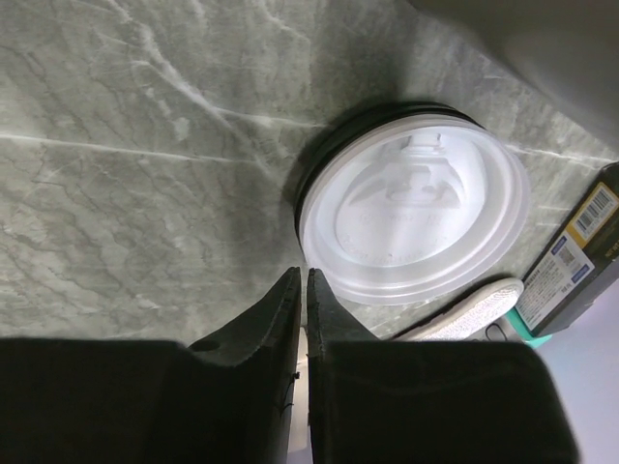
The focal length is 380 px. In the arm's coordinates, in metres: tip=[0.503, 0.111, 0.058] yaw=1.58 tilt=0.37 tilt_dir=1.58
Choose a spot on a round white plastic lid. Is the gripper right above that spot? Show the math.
Round white plastic lid: pixel (418, 207)
Where the gripper would land: (272, 205)
Gap right in the picture: about 0.064 m
Gap up in the picture: about -0.005 m
Picture right, in the arm's axes = (cos(yaw), sin(yaw)) = (cos(1.58), sin(1.58)) = (-0.009, 1.000)
Picture up, in the arm's axes = (-sin(yaw), cos(yaw)) = (-1.000, -0.009)
Move = gap right * picture right + gap up * picture up = 0.064 * (-0.009, 1.000) + (-0.005) * (-1.000, -0.009) = (0.004, 0.064) m
New position = tip + move = (0.503, 0.111) + (0.004, 0.064) = (0.507, 0.175) m
Distance to move = sqrt(0.004^2 + 0.064^2) = 0.064 m
Lined up (within 0.02 m)? 0.064 >= 0.02, so no
